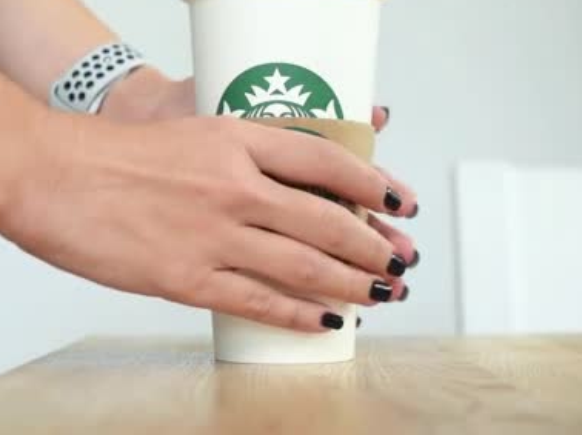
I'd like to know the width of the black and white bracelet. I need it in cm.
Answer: 2.2 cm
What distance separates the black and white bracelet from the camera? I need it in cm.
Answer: 90.6 cm
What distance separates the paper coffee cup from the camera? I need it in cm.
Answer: 73.3 cm
